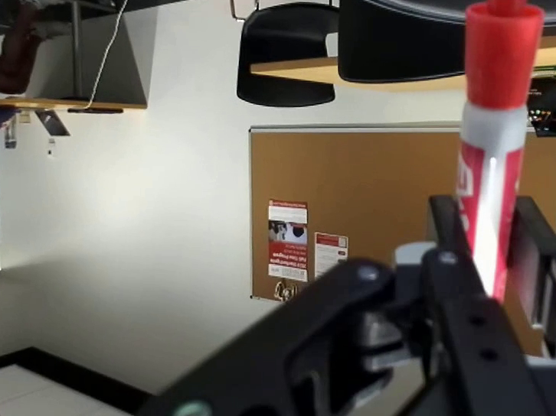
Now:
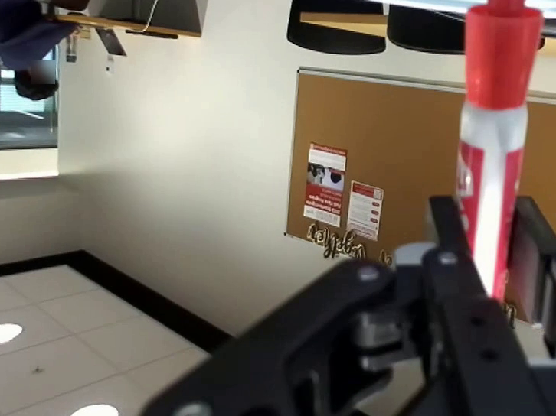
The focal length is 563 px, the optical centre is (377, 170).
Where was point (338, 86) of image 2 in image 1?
[291, 141]
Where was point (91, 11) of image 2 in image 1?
[30, 94]
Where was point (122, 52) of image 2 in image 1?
[65, 132]
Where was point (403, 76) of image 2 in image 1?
[355, 122]
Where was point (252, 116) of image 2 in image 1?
[206, 181]
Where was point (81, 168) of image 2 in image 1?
[26, 259]
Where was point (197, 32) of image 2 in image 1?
[142, 104]
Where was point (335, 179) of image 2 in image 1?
[297, 233]
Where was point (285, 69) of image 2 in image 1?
[236, 131]
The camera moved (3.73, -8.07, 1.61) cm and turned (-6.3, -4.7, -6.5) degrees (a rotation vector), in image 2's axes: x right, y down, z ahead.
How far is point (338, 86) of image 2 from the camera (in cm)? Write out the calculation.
In image 1: (291, 141)
Lens distortion: small
Corrected for the turn = (291, 141) rotated by (6.3, 4.7, 6.5) degrees = (344, 72)
Parallax in y = 72 − 86 = -14 px
Pixels from centre = 72 − 170 = -98 px
Depth = (focal length × move down − pixels from centre × move ahead) / parallax = (563 × (-8.07) − (-98) × 1.61) / (-14) = (-4543.41 − (-157.78)) / (-14) = -4385.63 / (-14) = 313.3 cm
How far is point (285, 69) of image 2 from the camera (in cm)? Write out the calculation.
In image 1: (236, 131)
Lens distortion: small
Corrected for the turn = (236, 131) rotated by (6.3, 4.7, 6.5) degrees = (291, 56)
Parallax in y = 56 − 69 = -13 px
Pixels from centre = 56 − 170 = -114 px
Depth = (focal length × move down − pixels from centre × move ahead) / parallax = (563 × (-8.07) − (-114) × 1.61) / (-13) = (-4543.41 − (-183.54)) / (-13) = -4359.87 / (-13) = 335.4 cm
